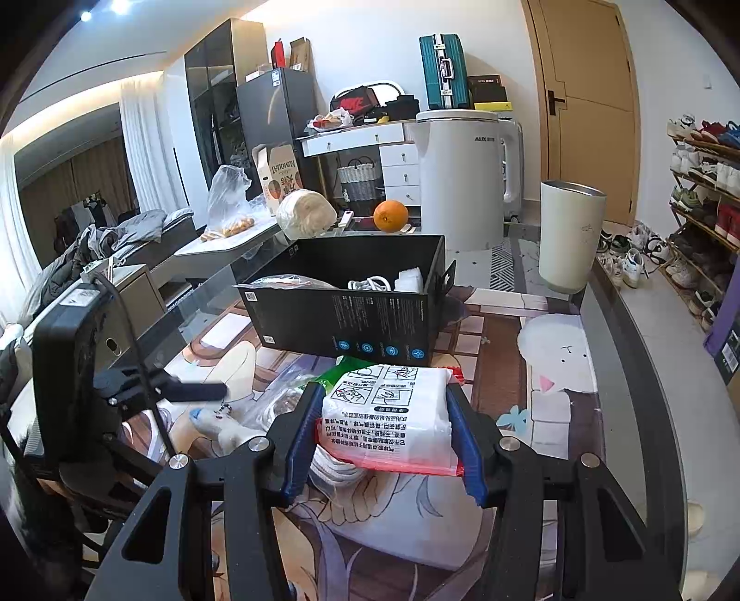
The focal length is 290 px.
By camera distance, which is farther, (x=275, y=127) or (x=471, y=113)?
(x=275, y=127)

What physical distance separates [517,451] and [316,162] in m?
2.569

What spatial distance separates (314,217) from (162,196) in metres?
3.444

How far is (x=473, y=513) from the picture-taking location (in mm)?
133

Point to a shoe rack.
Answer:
[703,204]

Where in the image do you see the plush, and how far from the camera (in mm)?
(222, 426), 161 mm

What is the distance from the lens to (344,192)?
7.157 feet

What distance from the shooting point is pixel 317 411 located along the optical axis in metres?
0.104

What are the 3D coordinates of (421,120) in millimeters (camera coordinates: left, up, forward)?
(-56, 300, 346)

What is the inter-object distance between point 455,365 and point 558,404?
94 mm

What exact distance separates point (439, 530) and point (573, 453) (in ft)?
0.343

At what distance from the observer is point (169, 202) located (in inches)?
100.47

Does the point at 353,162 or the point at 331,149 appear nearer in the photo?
the point at 331,149

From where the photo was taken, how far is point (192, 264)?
1.099 meters

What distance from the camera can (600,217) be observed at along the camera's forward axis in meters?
0.229

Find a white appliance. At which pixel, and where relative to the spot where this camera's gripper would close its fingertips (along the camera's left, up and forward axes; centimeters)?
[463, 180], offset (-11.5, 24.0, 23.8)

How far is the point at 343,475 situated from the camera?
149mm

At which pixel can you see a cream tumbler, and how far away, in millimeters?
(571, 236), 254 millimeters

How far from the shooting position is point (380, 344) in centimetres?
23.1

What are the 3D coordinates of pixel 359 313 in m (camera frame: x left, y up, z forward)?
(0.019, 0.005, 0.217)

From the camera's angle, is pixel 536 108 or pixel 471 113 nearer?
pixel 471 113
